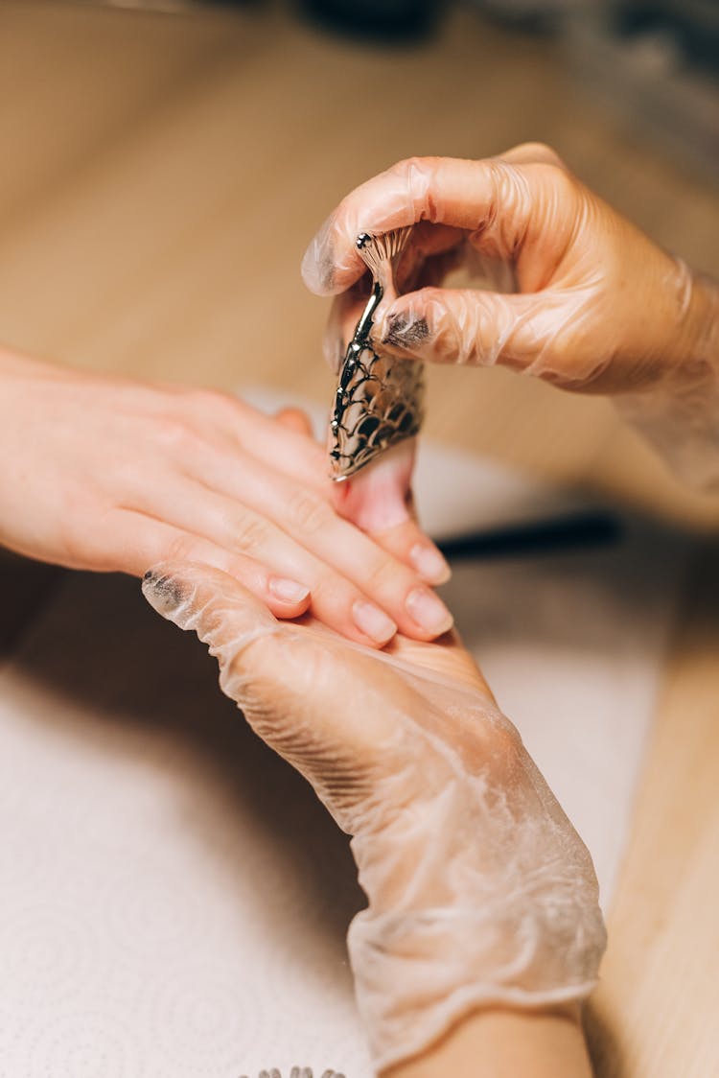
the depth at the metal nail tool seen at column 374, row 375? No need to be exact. 47 centimeters
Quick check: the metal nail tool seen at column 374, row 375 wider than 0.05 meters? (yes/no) no
